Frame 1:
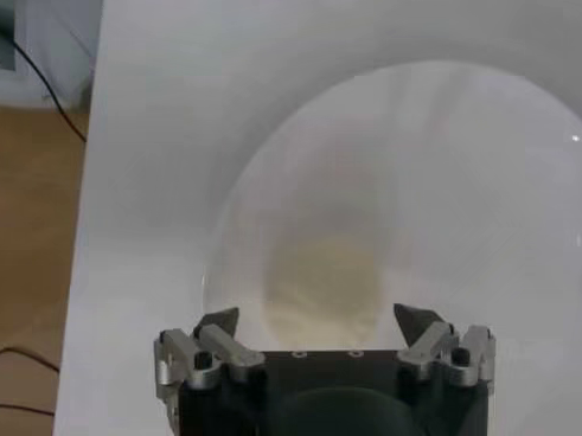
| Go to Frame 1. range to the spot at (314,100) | 9.7 inches |
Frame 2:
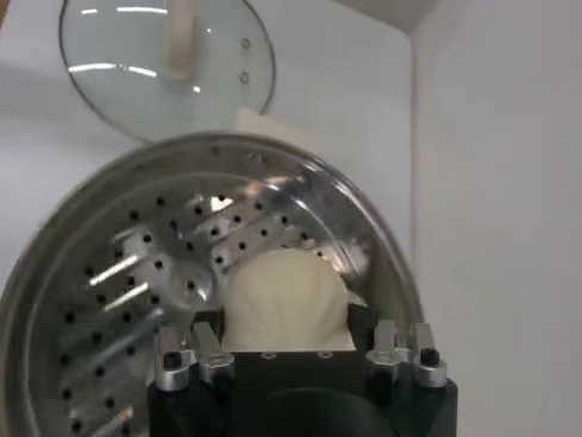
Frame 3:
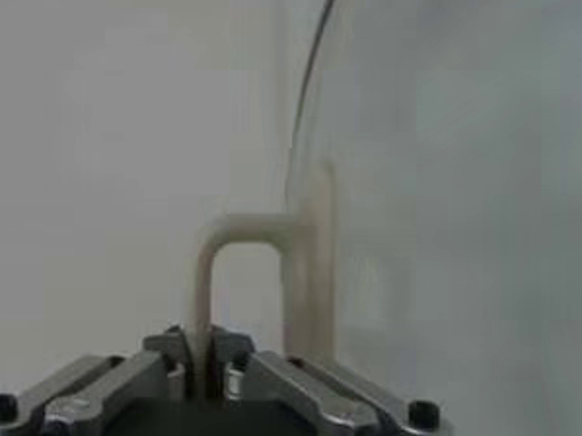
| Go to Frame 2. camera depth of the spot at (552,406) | 16.1 inches |
